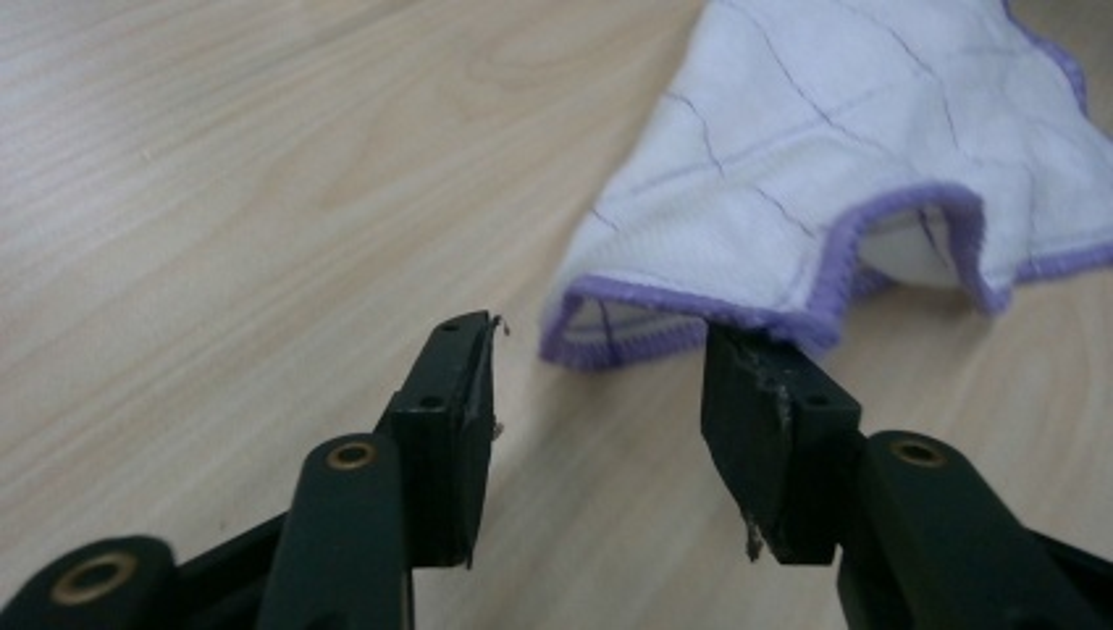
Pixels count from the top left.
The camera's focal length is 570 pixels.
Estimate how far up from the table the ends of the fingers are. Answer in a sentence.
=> To bring its tips level with the table, the hand must descend 29 mm.
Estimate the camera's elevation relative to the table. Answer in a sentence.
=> The lens's height over the table is 126 mm.
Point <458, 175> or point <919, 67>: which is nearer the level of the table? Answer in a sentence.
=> The one that's lower is point <458, 175>.
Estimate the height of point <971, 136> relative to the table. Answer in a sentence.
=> Relative to the table, the height of point <971, 136> is 16 mm.
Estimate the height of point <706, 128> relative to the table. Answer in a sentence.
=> Point <706, 128> is 15 mm above the table.
